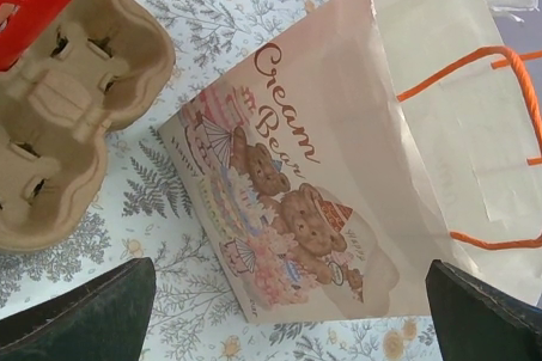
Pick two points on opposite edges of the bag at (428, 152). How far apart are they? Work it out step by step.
Physical size ≈ 21.6 cm
Endpoints: (322, 6), (536, 301)
Apparent size = √((536 - 322)² + (301 - 6)²) = 364 px
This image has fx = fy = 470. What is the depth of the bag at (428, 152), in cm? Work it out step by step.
Depth = focal length · physical size / apparent size = 470 · 21.6 / 364 = 27.9 cm
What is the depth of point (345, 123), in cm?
26.5
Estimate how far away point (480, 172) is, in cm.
36.1
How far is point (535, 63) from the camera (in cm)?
66.2
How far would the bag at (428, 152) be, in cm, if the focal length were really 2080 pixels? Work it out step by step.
Depth = focal length · physical size / apparent size = 2080 · 21.6 / 364 = 123.4 cm
